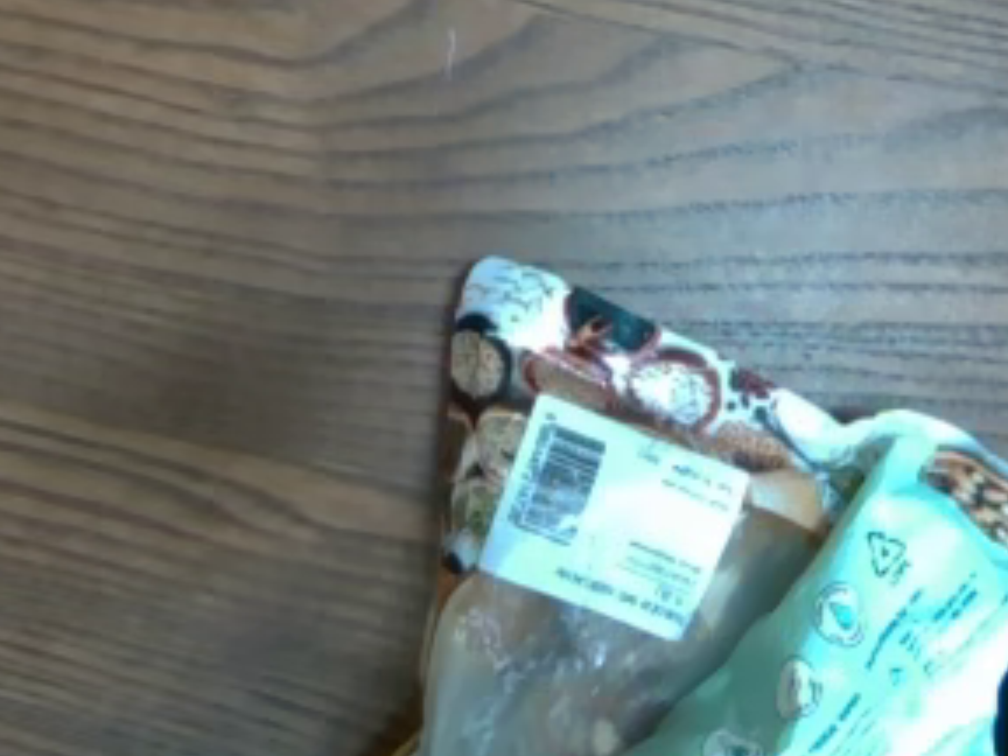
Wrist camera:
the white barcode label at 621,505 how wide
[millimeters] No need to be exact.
That'd be about 47 millimeters.
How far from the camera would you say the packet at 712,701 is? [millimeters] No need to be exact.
It's about 231 millimeters away.
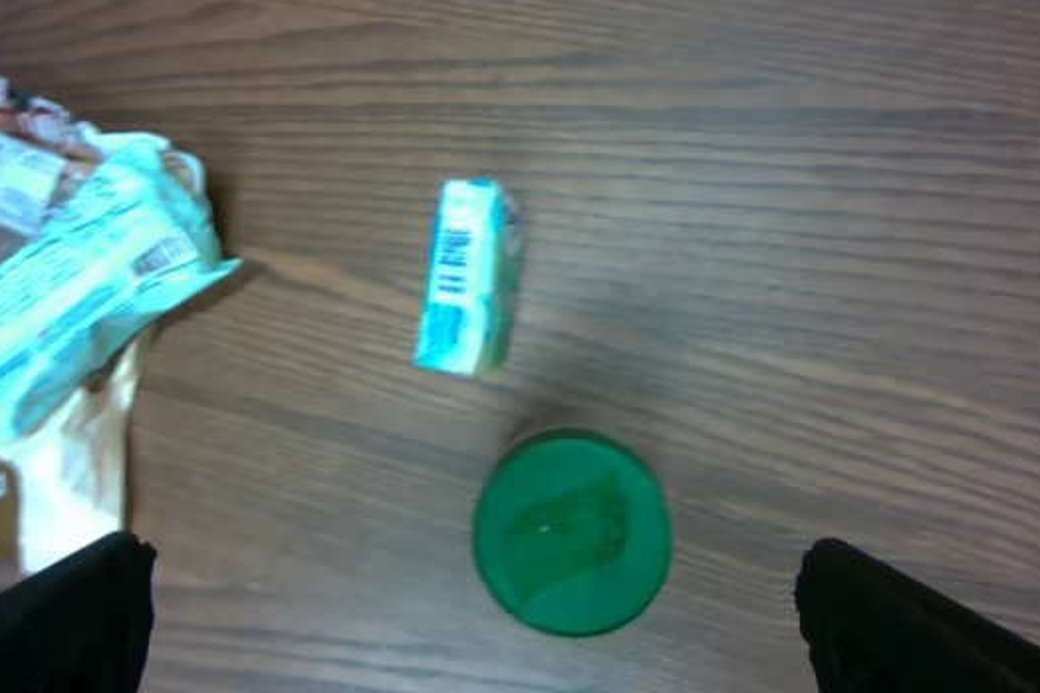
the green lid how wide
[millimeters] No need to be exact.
That'd be about 63 millimeters.
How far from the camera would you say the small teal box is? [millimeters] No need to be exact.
It's about 245 millimeters away.
